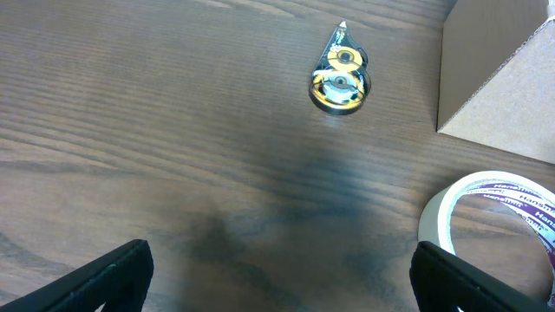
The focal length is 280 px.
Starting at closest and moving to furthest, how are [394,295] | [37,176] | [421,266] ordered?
1. [421,266]
2. [394,295]
3. [37,176]

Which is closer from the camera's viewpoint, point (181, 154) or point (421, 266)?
point (421, 266)

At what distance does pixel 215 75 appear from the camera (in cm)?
23.0

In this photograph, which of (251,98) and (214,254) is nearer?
(214,254)

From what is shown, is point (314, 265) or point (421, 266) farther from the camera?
point (314, 265)

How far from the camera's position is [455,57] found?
0.218 m

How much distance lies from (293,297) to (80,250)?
0.128 meters

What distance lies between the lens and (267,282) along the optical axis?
0.529 feet

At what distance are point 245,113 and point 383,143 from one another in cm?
10.5

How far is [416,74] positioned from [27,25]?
0.344m

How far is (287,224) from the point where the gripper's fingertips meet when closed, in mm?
83

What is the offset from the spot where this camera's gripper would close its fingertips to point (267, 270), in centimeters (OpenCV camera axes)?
(-0.6, 3.3, 6.9)

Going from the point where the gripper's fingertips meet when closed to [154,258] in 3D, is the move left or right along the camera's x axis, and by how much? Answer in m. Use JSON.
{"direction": "left", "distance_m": 0.073}

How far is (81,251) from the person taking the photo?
165 mm

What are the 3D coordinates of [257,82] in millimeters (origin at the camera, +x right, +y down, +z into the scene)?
(-18, -60, 228)

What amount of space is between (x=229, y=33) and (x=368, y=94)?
0.135m

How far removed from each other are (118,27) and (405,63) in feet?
0.847

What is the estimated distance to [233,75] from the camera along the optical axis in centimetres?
23.1

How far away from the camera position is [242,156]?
0.648 ft

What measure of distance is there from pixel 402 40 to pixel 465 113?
106 millimetres

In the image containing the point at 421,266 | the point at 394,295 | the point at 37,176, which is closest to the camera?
the point at 421,266

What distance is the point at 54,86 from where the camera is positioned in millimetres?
219

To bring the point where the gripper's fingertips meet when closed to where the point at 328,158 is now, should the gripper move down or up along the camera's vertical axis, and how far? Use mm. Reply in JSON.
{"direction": "up", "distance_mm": 33}

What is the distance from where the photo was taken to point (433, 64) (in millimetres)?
246

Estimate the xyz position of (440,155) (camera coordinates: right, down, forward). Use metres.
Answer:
(0.117, -0.001, 0.204)

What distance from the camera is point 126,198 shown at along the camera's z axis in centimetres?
18.0

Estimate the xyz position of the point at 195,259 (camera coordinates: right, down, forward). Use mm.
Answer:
(-50, 61, 166)
